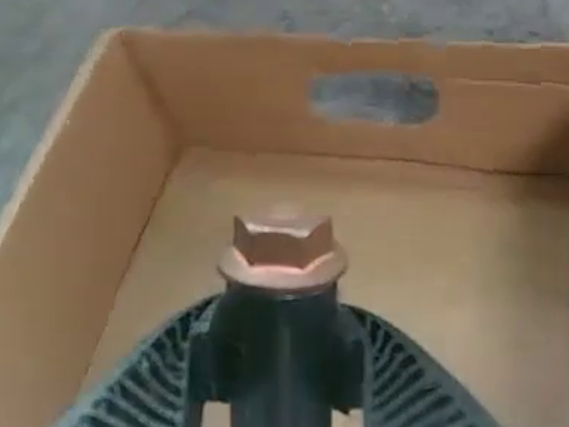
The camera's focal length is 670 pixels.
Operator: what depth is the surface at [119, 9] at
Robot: 15 in
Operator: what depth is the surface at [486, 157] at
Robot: 10 in
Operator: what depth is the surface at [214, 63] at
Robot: 10 in
